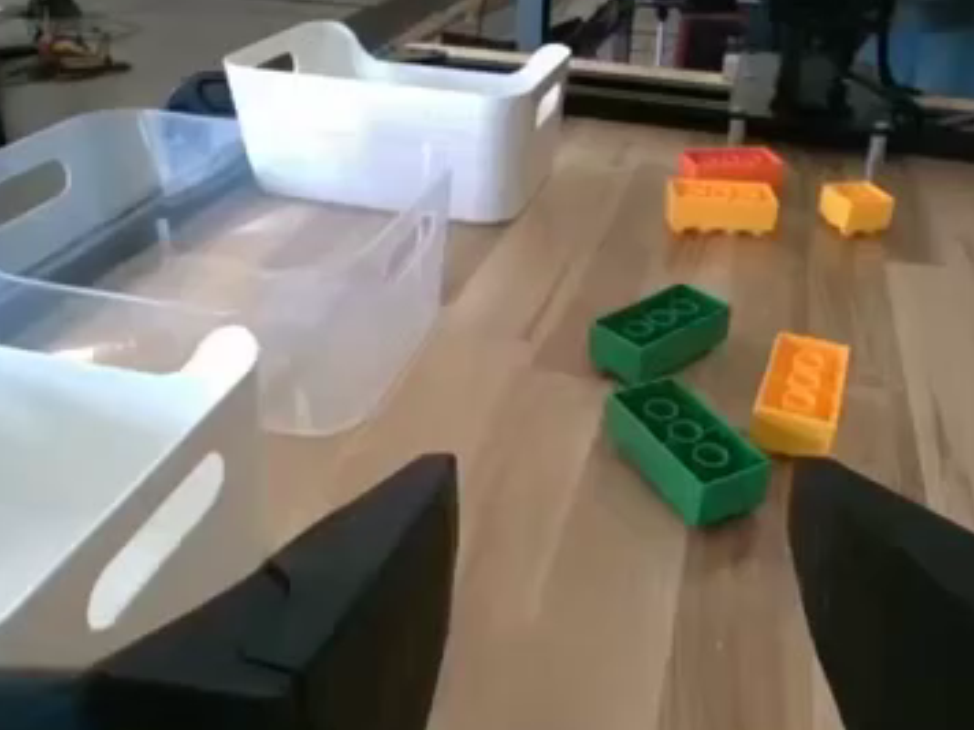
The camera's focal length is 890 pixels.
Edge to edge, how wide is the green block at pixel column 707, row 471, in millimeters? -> 38 mm
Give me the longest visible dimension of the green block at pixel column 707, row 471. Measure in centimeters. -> 7 cm
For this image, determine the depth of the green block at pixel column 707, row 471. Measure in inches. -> 13 in
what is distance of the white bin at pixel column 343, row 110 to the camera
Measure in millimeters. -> 521 mm
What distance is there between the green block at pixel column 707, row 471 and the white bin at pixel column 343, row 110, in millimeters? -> 328 mm
